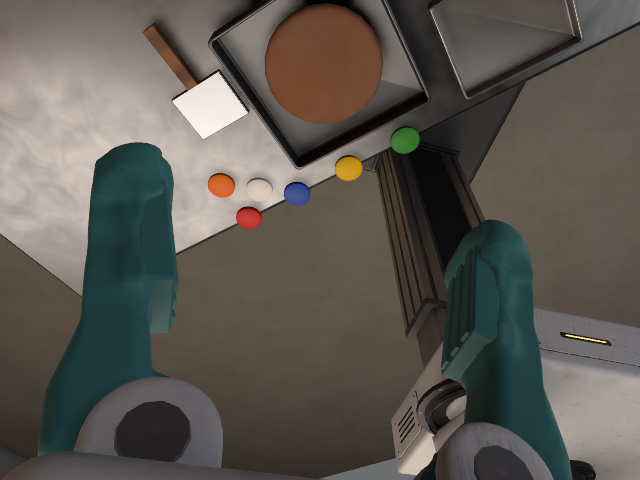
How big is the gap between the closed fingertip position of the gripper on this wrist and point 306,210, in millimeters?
1740

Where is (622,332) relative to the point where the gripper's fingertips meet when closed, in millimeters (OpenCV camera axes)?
(342, 110, 416)

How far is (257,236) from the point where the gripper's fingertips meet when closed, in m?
1.835

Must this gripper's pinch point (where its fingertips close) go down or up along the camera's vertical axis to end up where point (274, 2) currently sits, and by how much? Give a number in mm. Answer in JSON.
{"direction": "up", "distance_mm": 294}

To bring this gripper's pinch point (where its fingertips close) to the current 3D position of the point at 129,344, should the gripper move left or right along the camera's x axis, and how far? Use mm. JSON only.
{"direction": "left", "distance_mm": 29}

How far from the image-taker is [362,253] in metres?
2.001

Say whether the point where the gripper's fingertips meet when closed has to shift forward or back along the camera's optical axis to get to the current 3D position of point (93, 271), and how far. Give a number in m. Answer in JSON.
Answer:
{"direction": "back", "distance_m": 0.042}

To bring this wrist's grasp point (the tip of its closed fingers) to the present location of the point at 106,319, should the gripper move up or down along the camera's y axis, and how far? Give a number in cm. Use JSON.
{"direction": "down", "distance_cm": 1.8}

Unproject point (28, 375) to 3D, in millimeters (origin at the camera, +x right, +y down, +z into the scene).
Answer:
(-1548, 720, 2534)

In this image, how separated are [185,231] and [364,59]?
427mm

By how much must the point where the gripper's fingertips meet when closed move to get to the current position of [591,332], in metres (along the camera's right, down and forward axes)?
(0.298, 0.108, 0.402)

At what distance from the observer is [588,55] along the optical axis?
58.55 inches

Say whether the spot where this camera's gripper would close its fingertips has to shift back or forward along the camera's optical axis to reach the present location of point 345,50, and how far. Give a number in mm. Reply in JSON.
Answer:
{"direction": "forward", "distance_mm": 496}

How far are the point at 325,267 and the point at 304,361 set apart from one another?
2.190ft

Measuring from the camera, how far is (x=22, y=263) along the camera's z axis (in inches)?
79.84

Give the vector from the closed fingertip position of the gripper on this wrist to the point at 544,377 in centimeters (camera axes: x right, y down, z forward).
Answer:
(23.0, 14.7, 36.7)

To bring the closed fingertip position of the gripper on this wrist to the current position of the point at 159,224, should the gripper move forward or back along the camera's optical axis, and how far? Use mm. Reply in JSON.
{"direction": "back", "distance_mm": 30}

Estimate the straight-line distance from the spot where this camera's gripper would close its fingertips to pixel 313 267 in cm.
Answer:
193.2

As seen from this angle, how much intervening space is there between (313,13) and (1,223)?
64.5cm

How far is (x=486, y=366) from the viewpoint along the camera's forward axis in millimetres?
92
